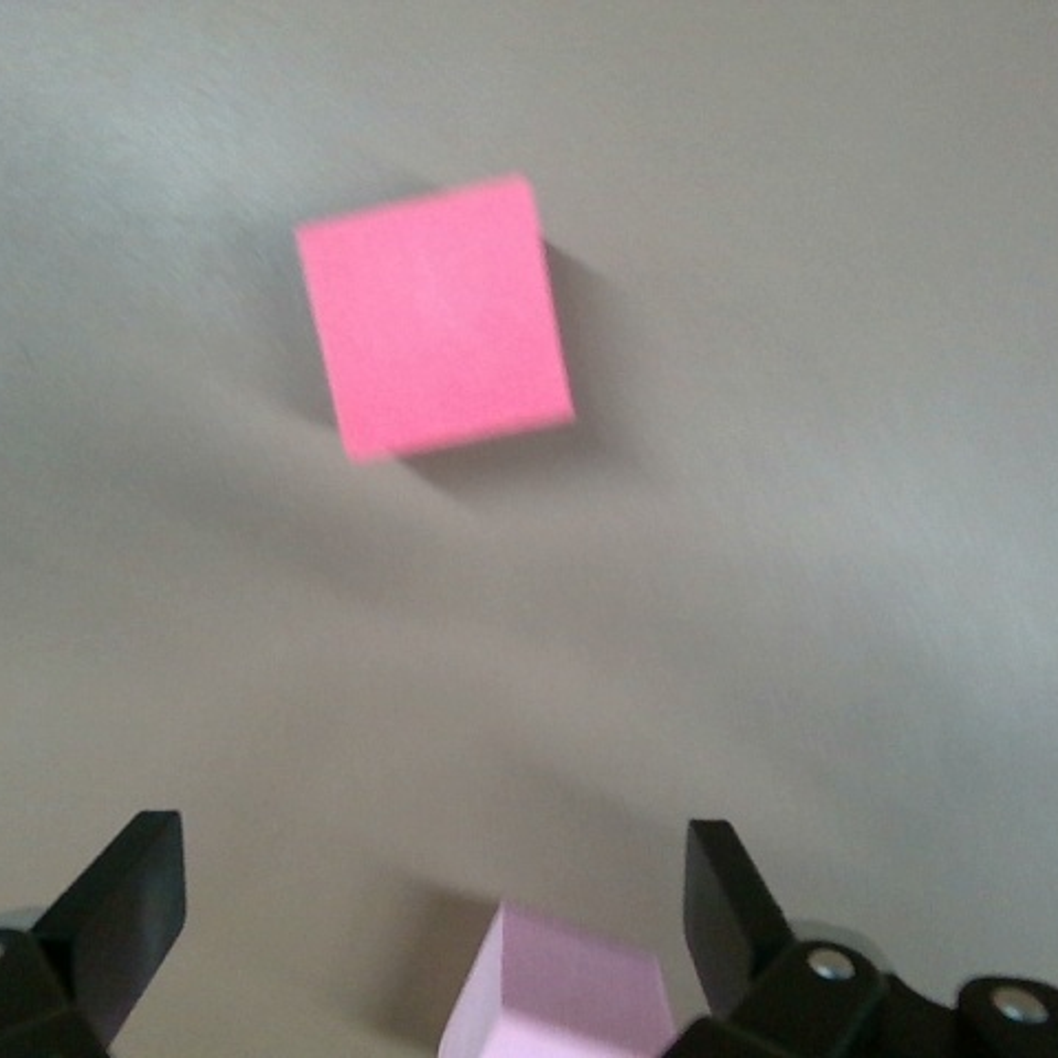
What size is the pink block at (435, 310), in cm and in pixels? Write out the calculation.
Actual size: about 6.0 cm
Endpoints: (411, 200), (465, 441)
Apparent size = sqrt((465 - 411)^2 + (441 - 200)^2) = 247 px
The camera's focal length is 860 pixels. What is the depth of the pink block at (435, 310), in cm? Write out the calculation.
Distance = focal length * actual size / apparent size = 860 * 6.0 / 247 = 20.9 cm
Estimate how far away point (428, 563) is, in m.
0.284
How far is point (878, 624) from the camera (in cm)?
28.1
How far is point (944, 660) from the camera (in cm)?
28.2
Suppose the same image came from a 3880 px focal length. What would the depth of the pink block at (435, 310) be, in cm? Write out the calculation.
Distance = focal length * actual size / apparent size = 3880 * 6.0 / 247 = 94.3 cm
